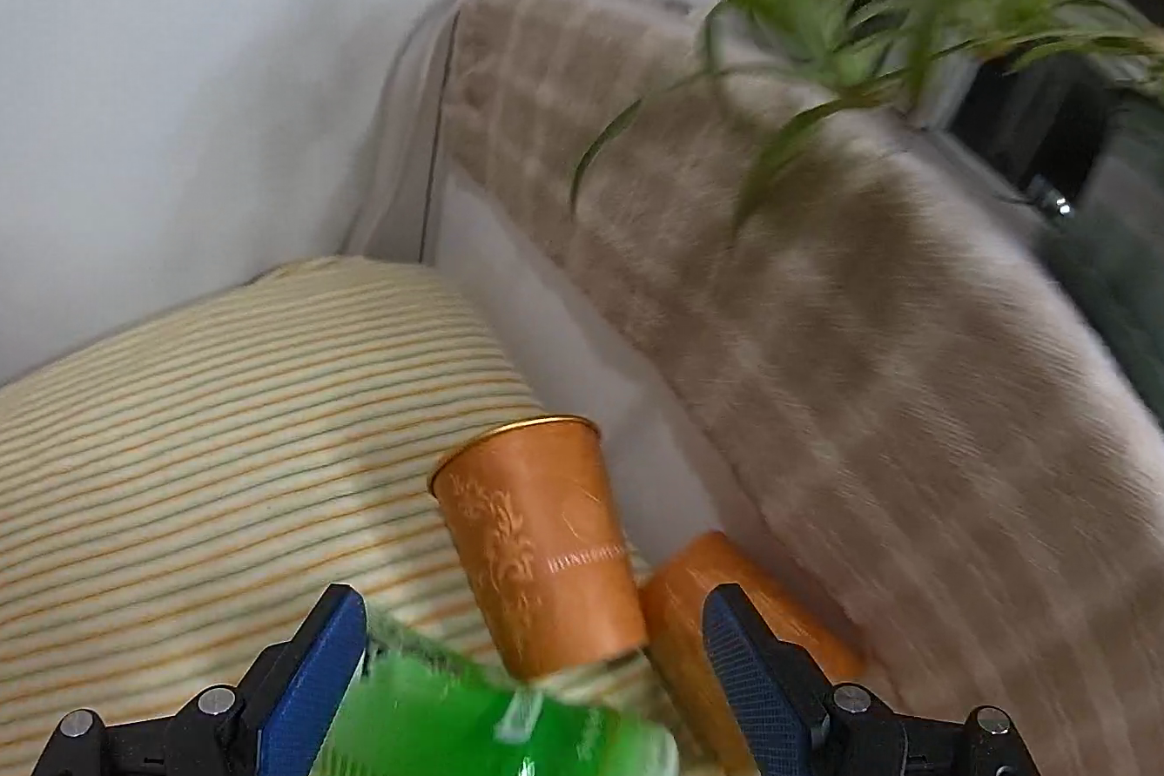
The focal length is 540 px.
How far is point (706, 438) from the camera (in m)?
0.219
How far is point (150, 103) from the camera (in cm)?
20.2
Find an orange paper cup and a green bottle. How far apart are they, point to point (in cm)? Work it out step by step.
Orange paper cup: pixel (523, 495), depth ≈ 17.7 cm
Green bottle: pixel (450, 747), depth ≈ 12.1 cm
Offset in the image plane ≈ 6.3 cm
Depth offset = 17.7 - 12.1 = 5.6 cm
Total distance = sqrt(offset in the image plane^2 + depth offset^2) = sqrt(6.3^2 + 5.6^2) = 8.4 cm
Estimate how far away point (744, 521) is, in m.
0.210
